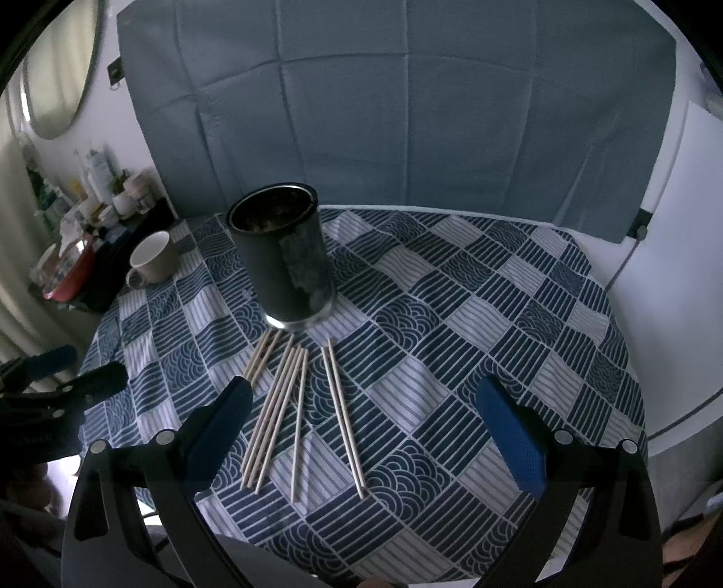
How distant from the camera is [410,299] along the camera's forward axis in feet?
1.317

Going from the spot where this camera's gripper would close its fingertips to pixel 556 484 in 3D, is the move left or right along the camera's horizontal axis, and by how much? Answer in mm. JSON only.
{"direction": "right", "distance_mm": 51}

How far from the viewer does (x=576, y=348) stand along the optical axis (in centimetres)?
32.3

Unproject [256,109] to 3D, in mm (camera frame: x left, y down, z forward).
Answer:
(186, -347, 394)

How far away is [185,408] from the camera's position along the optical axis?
11.83 inches

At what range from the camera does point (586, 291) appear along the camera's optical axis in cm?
39.2

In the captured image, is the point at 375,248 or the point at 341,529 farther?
the point at 375,248

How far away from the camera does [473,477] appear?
24.0cm

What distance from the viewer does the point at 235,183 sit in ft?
1.734

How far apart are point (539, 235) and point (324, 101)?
0.489 metres

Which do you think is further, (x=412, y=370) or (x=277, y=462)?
(x=412, y=370)

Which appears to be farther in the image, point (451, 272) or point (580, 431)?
point (451, 272)

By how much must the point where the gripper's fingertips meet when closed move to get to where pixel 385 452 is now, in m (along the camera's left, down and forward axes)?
(-0.028, 0.128, 0.141)

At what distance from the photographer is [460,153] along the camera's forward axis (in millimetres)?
425

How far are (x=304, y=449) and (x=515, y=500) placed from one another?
25.0 cm

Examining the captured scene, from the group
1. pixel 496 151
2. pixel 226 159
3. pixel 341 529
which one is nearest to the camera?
pixel 341 529

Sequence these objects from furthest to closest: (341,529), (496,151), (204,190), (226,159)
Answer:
(204,190)
(226,159)
(496,151)
(341,529)

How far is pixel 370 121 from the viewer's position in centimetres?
40.4

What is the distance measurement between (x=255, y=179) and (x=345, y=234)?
237mm

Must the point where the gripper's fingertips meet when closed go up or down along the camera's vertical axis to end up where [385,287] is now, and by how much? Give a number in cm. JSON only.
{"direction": "up", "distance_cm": 5.5}

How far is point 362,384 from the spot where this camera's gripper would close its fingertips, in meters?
0.204

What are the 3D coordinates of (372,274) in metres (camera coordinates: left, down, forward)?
(-0.022, -0.042, 0.438)

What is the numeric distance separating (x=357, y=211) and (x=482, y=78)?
1.178 ft

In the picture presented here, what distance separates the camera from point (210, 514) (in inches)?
8.41

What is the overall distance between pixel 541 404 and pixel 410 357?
0.189 metres

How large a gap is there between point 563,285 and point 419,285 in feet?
0.919

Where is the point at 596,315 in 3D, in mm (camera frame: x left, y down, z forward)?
(-414, 26, 353)
